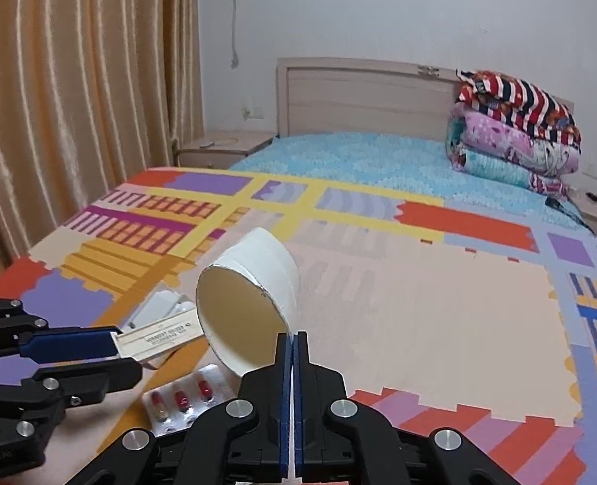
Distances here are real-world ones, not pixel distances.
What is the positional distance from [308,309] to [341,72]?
1838mm

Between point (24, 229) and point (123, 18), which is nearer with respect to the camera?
point (24, 229)

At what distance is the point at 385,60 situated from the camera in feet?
5.329

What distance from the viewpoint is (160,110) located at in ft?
5.462

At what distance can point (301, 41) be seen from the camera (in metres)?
1.740

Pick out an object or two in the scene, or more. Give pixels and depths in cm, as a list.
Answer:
- cassette (164, 337): 16.1 cm
- cardboard tube (250, 302): 13.5 cm

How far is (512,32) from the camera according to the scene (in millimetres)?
1249

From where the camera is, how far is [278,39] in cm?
178.0

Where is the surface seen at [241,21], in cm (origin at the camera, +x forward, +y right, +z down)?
(178.5, -36.5, -146.0)

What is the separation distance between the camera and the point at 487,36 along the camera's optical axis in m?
1.327

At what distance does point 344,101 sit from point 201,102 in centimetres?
96.2

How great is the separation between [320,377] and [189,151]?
2031 mm

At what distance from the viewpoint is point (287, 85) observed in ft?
6.228

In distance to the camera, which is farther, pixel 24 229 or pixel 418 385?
pixel 24 229

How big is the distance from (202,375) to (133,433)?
0.151 m

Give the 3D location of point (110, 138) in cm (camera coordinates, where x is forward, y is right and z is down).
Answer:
(141.3, -94.4, -54.4)

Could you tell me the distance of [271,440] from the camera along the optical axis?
67 mm

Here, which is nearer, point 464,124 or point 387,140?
point 464,124
